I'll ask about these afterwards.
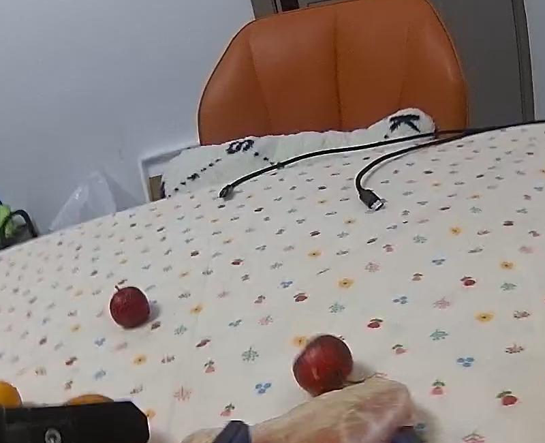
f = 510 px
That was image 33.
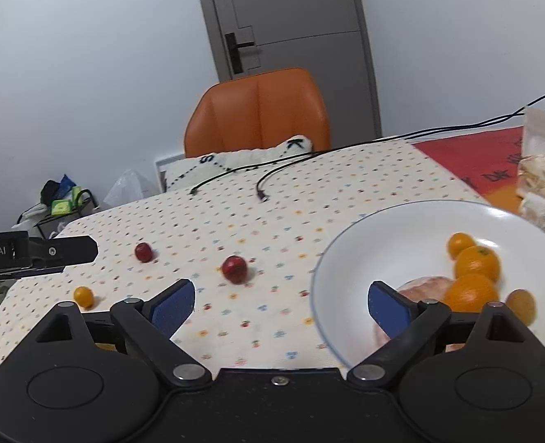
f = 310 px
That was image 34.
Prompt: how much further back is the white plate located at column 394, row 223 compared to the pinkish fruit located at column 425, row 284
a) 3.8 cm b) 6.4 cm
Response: b) 6.4 cm

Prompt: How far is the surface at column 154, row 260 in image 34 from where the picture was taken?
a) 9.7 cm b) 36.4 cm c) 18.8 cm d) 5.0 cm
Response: b) 36.4 cm

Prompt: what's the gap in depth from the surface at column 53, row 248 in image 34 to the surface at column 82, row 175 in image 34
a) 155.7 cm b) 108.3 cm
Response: a) 155.7 cm

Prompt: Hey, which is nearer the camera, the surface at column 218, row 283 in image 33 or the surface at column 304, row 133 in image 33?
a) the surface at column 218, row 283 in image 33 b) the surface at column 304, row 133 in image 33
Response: a) the surface at column 218, row 283 in image 33

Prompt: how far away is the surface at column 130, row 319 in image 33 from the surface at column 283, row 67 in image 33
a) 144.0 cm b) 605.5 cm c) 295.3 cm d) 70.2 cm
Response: d) 70.2 cm

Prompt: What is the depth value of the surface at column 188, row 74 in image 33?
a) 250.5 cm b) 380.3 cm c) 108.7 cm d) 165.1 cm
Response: d) 165.1 cm

